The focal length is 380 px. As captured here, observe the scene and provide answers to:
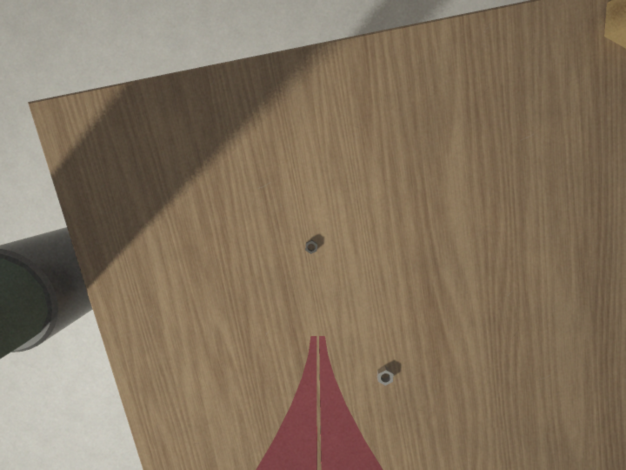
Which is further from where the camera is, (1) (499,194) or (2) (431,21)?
(1) (499,194)

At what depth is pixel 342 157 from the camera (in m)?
0.30

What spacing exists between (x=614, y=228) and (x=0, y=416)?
6.071 feet

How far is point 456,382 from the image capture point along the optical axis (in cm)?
33.6

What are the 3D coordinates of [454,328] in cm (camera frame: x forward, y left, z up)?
(32.6, -12.2, -8.0)

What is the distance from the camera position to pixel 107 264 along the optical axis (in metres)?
0.32

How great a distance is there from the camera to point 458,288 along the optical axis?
0.32 m

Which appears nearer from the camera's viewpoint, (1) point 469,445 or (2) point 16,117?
(1) point 469,445

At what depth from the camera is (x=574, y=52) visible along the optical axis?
11.06 inches

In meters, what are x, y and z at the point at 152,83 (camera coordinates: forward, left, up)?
(0.291, 0.123, 0.116)

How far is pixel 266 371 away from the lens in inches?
13.26

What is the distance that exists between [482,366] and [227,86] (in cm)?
31.7

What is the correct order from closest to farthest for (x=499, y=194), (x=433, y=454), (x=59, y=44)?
(x=499, y=194) < (x=433, y=454) < (x=59, y=44)

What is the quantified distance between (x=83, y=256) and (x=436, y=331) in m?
0.31

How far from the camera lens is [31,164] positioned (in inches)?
46.53

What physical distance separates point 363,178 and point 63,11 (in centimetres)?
125.1

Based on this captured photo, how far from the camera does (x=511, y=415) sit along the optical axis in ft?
1.12
